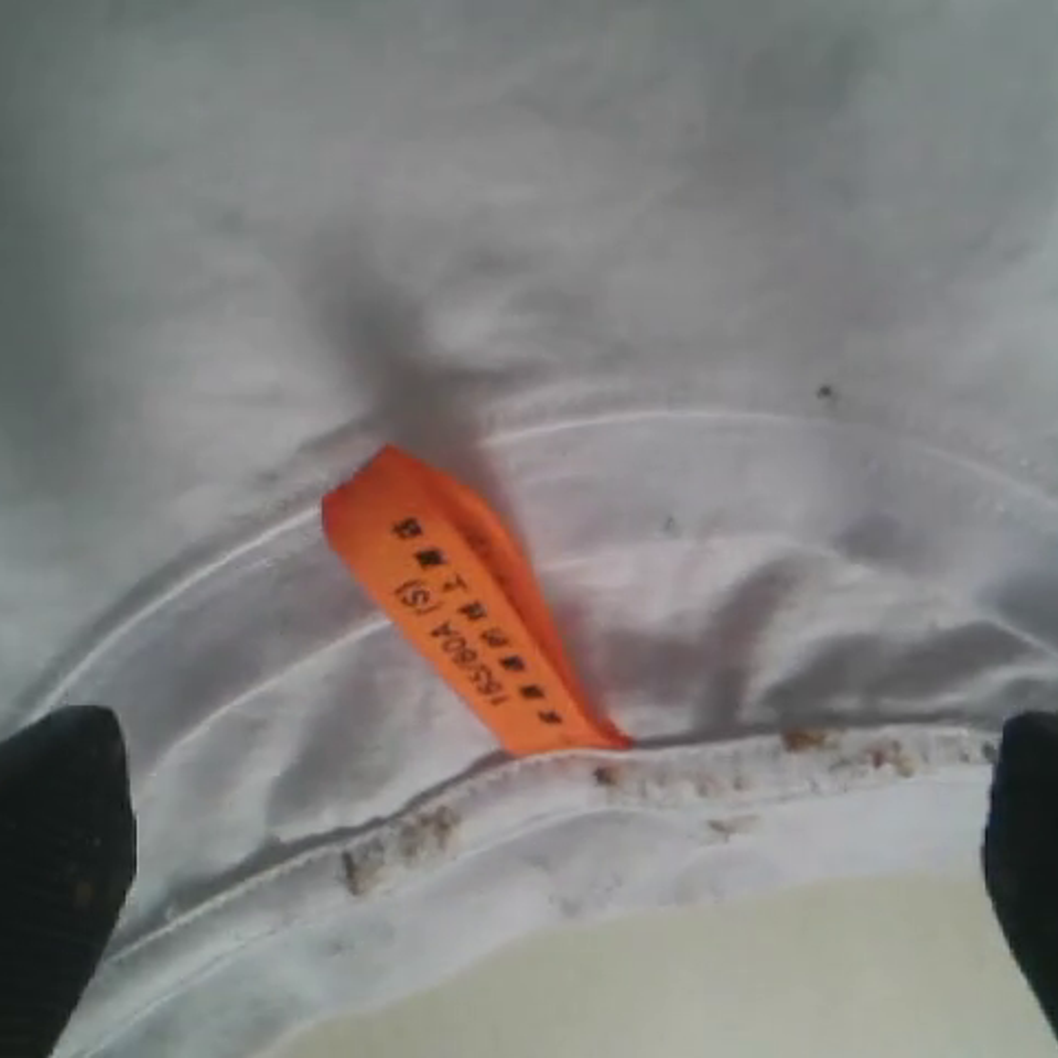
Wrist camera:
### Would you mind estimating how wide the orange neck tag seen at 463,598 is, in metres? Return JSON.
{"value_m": 0.016}

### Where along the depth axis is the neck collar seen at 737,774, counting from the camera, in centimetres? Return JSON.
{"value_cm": 14.2}

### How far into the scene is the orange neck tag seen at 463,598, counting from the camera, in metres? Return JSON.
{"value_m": 0.126}

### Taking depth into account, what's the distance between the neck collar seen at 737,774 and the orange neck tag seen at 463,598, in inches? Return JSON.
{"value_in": 1.8}

